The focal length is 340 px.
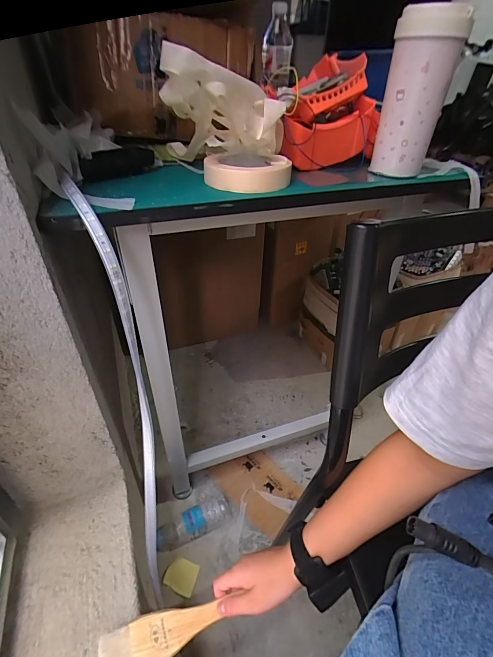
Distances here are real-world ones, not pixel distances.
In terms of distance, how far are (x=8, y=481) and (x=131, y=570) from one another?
8.36 inches

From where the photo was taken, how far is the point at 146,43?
52.5cm

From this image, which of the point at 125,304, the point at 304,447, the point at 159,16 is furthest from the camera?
the point at 304,447

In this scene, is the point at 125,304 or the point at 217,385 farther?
the point at 217,385

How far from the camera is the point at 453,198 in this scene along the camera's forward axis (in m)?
0.502

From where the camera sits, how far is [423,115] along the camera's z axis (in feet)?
1.407

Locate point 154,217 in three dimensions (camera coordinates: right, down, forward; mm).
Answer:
(-101, -121, 368)

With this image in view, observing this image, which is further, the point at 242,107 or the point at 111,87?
the point at 111,87

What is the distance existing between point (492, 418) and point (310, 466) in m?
0.761

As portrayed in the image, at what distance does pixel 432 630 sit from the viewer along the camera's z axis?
0.170m

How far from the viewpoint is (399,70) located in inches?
15.98

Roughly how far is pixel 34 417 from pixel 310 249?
1.028 m

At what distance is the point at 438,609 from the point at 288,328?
122.5 cm

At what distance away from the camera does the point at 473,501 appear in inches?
10.29

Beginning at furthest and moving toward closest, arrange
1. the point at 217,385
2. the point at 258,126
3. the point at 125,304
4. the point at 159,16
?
the point at 217,385
the point at 159,16
the point at 258,126
the point at 125,304

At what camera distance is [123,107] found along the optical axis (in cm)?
55.9

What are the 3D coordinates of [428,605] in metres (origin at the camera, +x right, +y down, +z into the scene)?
(0.101, 0.153, 0.187)

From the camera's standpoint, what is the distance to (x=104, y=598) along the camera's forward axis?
435 mm

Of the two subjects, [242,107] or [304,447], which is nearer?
[242,107]

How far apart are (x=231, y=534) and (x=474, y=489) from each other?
65.5cm

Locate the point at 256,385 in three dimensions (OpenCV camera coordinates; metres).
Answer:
(0.035, 0.193, 1.151)

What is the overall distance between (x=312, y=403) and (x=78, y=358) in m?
0.817

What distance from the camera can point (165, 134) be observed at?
604 mm
